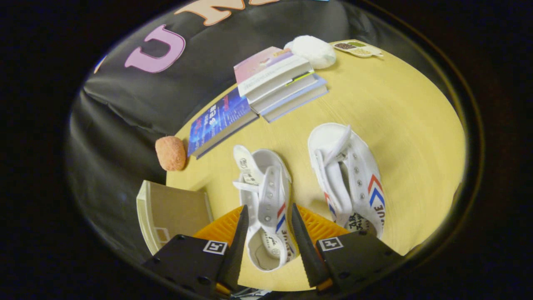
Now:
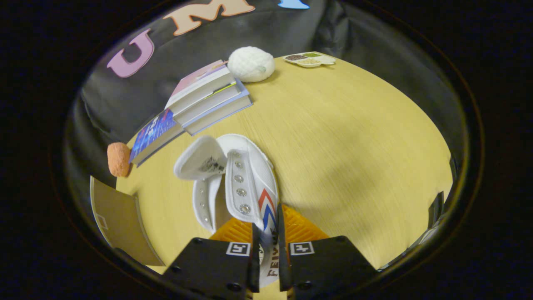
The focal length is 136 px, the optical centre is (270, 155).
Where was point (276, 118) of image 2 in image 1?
[356, 106]
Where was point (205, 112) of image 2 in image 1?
[285, 99]
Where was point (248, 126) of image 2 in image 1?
[333, 113]
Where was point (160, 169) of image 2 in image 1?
[234, 158]
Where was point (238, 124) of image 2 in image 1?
[322, 111]
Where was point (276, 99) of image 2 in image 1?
[349, 87]
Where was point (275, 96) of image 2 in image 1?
[347, 84]
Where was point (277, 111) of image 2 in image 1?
[355, 99]
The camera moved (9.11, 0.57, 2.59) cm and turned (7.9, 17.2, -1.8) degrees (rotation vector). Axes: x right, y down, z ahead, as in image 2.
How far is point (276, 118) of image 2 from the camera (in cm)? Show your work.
In image 1: (356, 106)
Lens distortion: too large to triangulate
Estimated depth ≈ 24.6 cm
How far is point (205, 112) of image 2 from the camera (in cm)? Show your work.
In image 1: (285, 99)
Lens distortion: too large to triangulate
Estimated depth ≈ 25.8 cm
